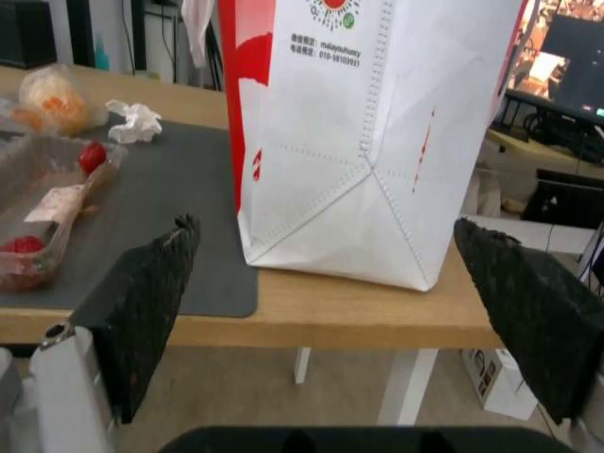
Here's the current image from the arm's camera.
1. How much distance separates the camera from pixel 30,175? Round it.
34 cm
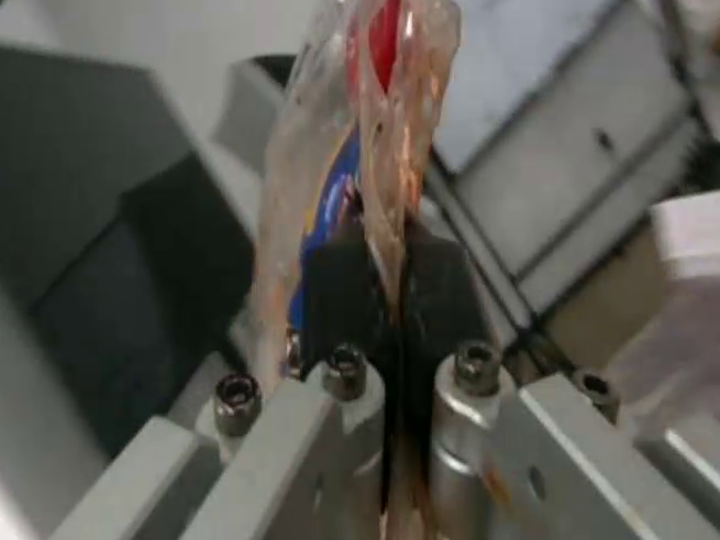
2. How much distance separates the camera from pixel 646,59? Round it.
263 cm
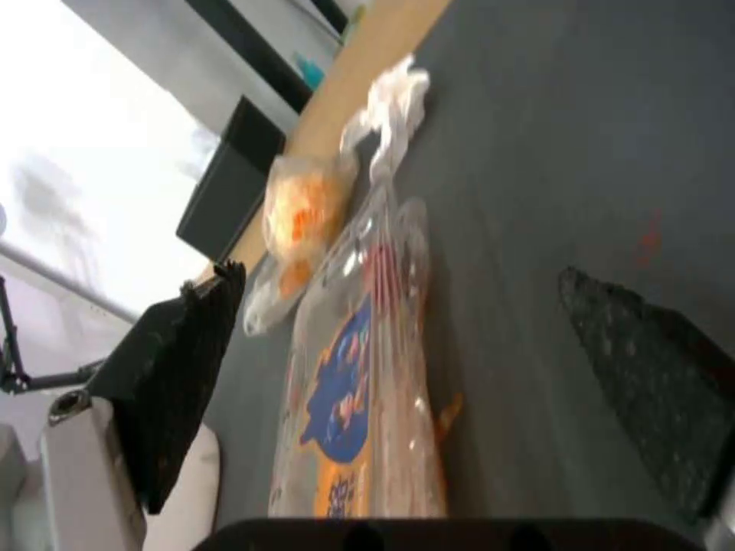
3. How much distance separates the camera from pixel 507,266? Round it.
17 cm
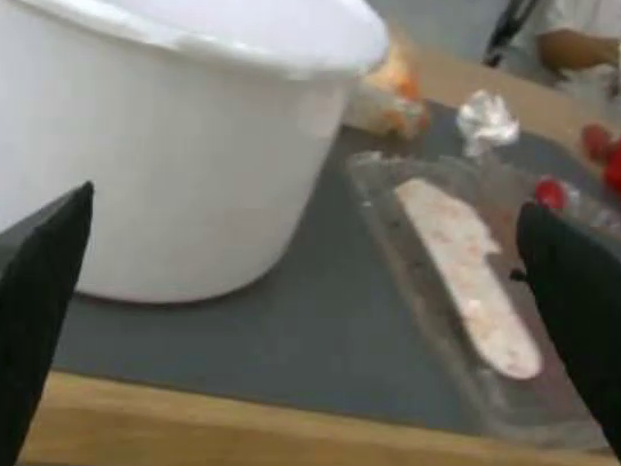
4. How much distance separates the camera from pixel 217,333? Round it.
23 cm
